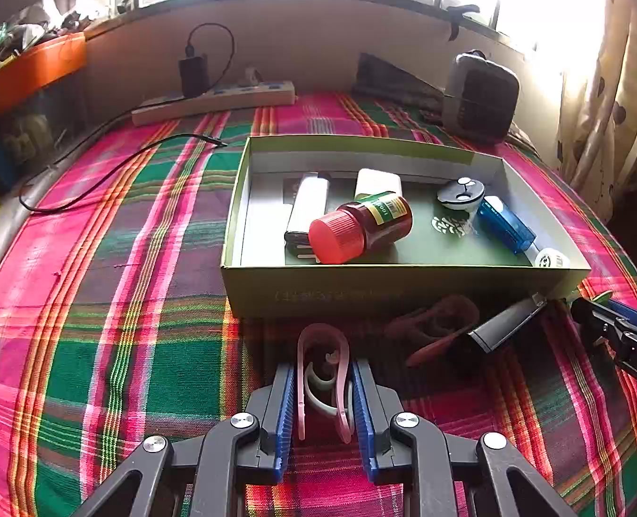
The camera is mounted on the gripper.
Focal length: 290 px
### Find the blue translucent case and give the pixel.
(504, 224)

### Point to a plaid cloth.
(86, 328)

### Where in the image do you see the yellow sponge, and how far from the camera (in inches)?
not in frame

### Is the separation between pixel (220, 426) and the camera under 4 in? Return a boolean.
true

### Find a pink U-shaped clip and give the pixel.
(323, 375)

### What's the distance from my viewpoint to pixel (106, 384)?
4.2 in

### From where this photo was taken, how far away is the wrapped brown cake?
not visible

